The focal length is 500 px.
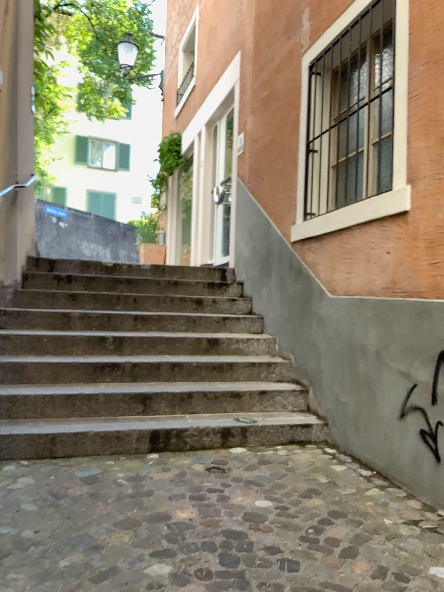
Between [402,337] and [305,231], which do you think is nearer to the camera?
[402,337]

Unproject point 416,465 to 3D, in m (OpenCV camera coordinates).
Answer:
(0.94, 0.83, 2.42)

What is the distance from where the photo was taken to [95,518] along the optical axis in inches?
82.2

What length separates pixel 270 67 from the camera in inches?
182

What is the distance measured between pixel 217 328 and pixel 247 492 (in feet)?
6.76

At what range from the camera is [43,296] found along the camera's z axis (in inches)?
169

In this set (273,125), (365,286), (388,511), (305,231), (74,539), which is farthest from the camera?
(273,125)

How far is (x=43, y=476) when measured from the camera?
2.51 metres

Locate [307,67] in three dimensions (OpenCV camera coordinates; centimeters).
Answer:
(65, -174, 380)

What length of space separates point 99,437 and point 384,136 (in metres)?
2.53

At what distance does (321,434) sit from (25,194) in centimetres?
311

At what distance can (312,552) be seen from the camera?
186cm

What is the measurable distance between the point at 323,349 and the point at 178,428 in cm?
113

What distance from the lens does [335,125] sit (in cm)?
342

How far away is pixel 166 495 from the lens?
2344 mm

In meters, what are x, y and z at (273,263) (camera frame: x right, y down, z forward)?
(0.43, -0.27, 4.32)

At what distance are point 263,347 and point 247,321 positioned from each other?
16.8 inches

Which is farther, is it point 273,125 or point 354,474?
point 273,125

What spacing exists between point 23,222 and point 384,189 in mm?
2965

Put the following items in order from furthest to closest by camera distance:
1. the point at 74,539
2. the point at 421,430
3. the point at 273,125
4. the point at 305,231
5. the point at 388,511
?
1. the point at 273,125
2. the point at 305,231
3. the point at 421,430
4. the point at 388,511
5. the point at 74,539

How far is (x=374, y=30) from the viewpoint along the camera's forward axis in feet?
10.6

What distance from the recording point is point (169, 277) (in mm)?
4984

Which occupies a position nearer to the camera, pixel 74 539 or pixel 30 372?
pixel 74 539
